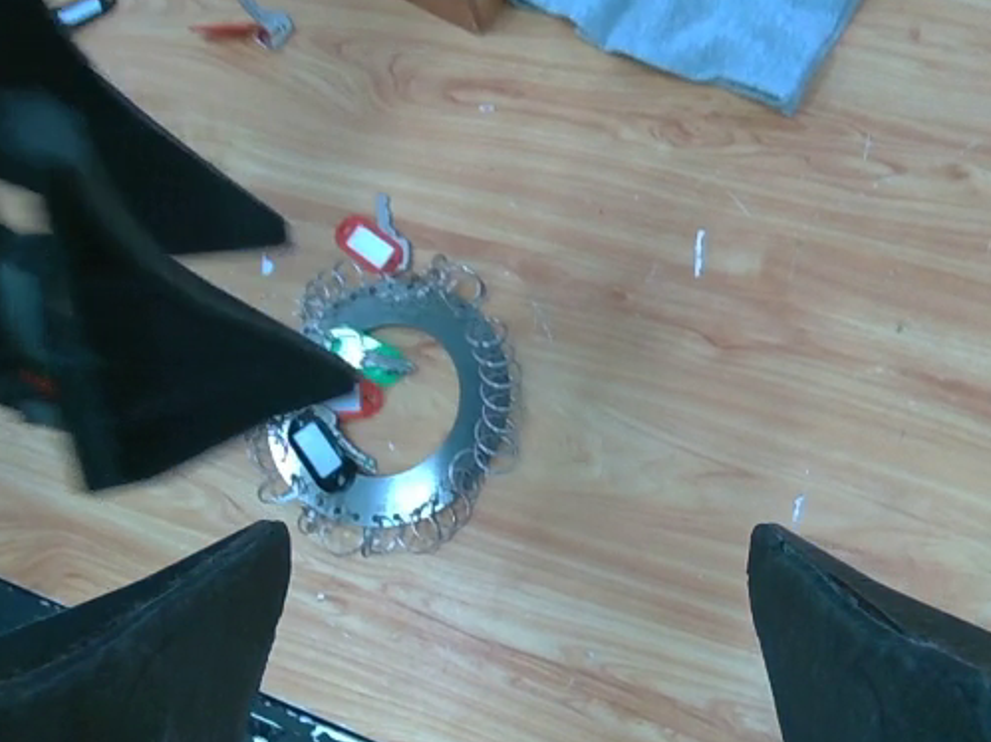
Query: Toward which side of the frame must the cloth at <745, 30> be moved to get to the red tag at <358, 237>? Say left or right.
Result: left
Query: Advancing 30 cm: do the gripper fingertips stop short of the cloth at <745, 30>?
Result: yes
Query: The cloth at <745, 30> doesn't move. Which direction in the frame, up or down, does the red tag have to travel to reach it?
Result: up
